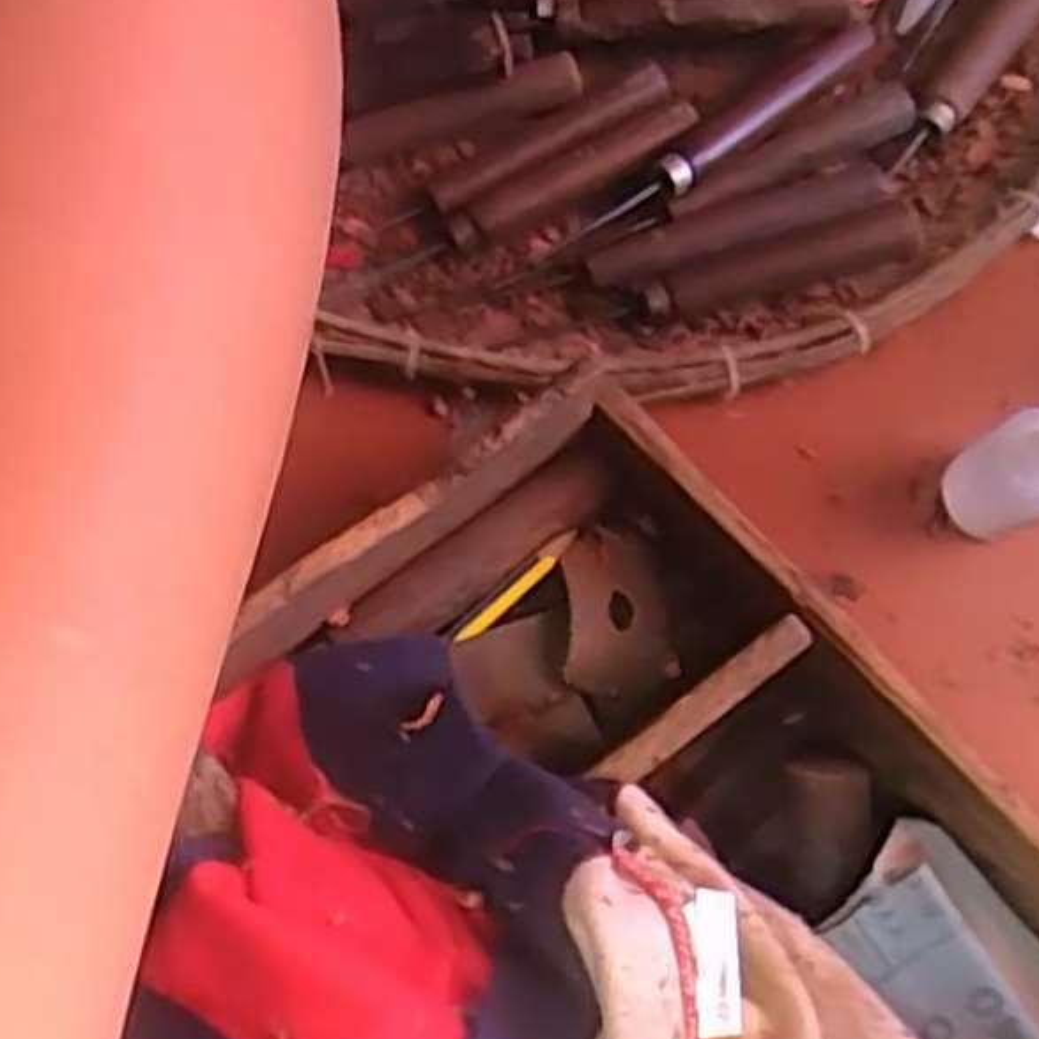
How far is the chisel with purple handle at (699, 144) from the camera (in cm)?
48.2
